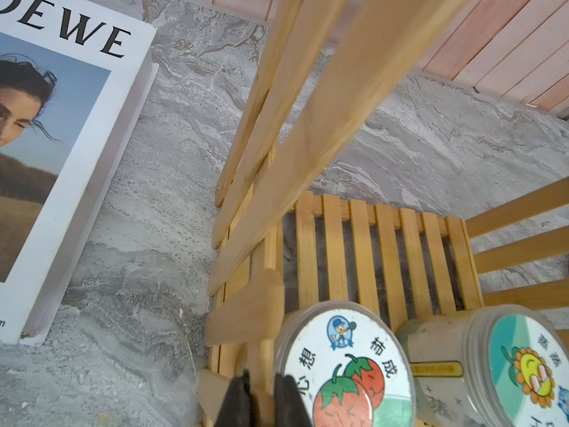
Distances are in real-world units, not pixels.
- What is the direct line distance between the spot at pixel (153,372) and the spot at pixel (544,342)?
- 268mm
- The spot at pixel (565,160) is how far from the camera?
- 526mm
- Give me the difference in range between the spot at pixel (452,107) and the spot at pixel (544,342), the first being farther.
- 258mm
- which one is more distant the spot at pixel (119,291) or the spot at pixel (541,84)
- the spot at pixel (541,84)
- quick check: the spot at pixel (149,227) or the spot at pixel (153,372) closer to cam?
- the spot at pixel (153,372)
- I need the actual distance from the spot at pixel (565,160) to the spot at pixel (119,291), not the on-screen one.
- 674mm
